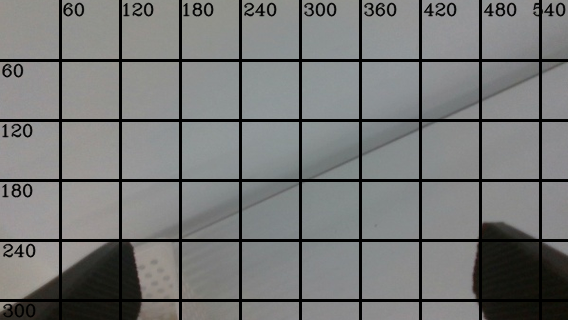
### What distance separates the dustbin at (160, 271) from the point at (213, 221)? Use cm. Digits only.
22.1

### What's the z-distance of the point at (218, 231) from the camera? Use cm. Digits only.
69.1

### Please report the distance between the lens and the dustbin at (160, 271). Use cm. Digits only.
54.3

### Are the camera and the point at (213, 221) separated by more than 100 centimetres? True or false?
false

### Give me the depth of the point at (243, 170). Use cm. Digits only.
70.7

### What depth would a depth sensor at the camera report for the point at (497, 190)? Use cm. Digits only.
58.4

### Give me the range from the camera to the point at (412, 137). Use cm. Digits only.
70.2

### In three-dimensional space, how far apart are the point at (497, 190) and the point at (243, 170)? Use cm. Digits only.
37.9

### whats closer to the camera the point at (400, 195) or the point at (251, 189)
point at (400, 195)

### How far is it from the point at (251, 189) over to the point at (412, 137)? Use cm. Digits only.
28.2

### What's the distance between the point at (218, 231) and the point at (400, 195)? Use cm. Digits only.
28.9

